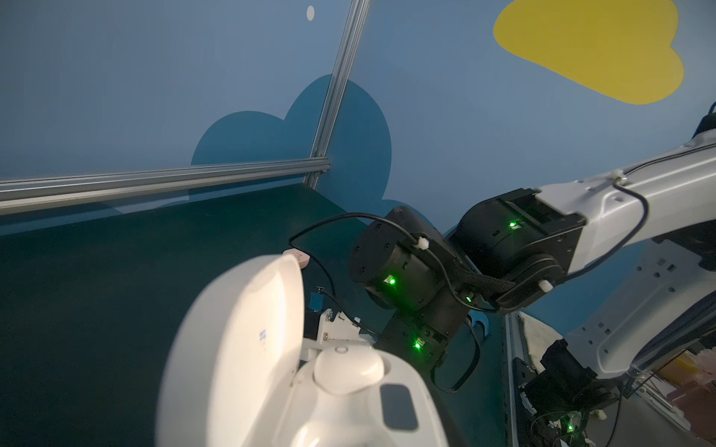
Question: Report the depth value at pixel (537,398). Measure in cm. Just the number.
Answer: 43.5

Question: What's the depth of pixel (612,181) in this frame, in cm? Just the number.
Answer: 21.8

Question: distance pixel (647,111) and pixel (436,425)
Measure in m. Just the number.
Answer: 0.762

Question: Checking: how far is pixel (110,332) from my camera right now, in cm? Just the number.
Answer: 29.7

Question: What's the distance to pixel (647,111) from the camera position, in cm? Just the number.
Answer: 49.4

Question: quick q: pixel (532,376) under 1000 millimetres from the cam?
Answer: Yep.

